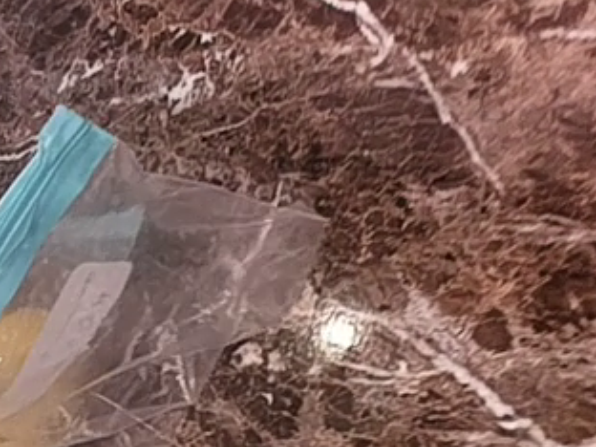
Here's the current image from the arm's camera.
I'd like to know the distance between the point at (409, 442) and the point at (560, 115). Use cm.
14.4

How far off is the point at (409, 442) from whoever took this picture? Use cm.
24.7

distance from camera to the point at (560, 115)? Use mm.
257

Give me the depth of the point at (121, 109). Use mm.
388

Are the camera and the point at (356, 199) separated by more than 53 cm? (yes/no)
no

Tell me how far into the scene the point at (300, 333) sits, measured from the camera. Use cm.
28.5

